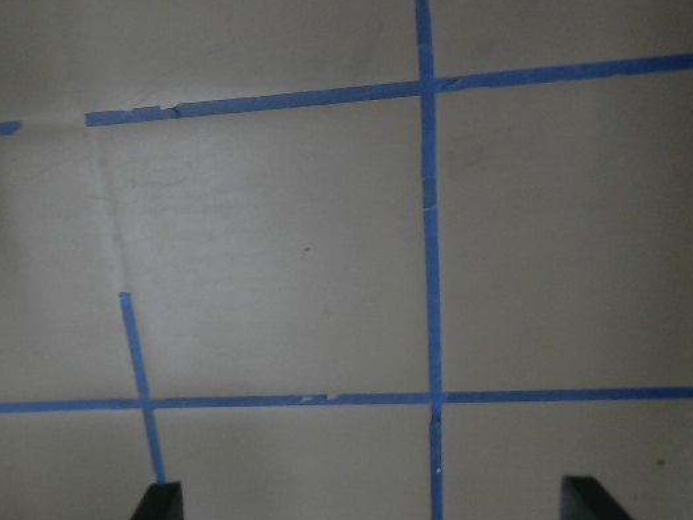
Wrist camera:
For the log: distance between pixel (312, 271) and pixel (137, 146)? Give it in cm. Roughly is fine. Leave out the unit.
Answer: 16
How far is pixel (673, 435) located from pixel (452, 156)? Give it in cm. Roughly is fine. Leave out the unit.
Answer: 28
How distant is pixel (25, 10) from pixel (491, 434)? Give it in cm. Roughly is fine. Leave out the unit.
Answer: 48
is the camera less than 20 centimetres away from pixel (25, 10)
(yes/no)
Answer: No
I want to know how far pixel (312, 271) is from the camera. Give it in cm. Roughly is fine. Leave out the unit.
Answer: 48
